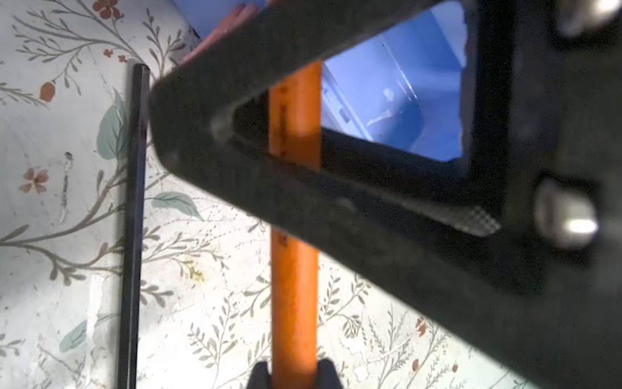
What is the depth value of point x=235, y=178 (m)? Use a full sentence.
Measured from the camera, point x=235, y=178 is 0.064 m away.
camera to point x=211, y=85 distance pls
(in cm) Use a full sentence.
In camera coordinates, point x=211, y=85 has a depth of 6.1 cm.
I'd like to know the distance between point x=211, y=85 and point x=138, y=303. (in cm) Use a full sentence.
The vector from point x=211, y=85 to point x=138, y=303 has a length of 14.8 cm.
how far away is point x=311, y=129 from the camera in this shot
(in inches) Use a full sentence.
The depth of point x=311, y=129 is 2.9 in.
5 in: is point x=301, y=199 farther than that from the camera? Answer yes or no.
no
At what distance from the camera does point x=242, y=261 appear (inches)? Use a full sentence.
The distance between the lens and point x=242, y=261 is 8.4 in.
